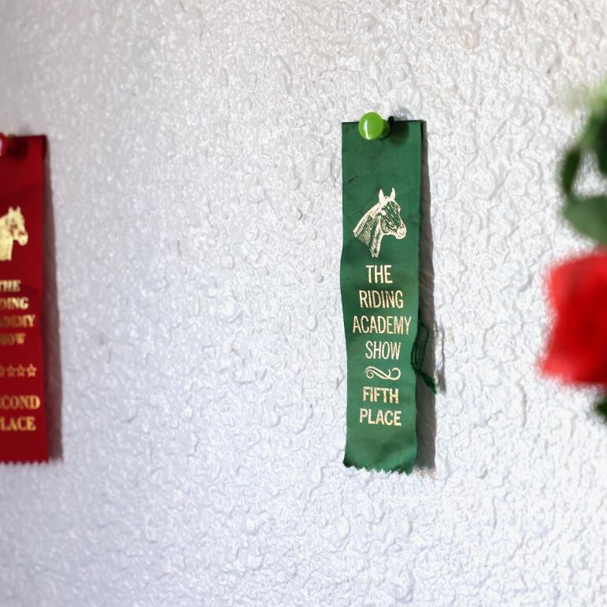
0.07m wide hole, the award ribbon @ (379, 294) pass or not Yes.
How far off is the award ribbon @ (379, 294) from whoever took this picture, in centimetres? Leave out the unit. 86.2
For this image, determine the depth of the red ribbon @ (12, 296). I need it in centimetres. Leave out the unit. 102.3
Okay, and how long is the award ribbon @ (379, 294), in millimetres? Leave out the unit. 203
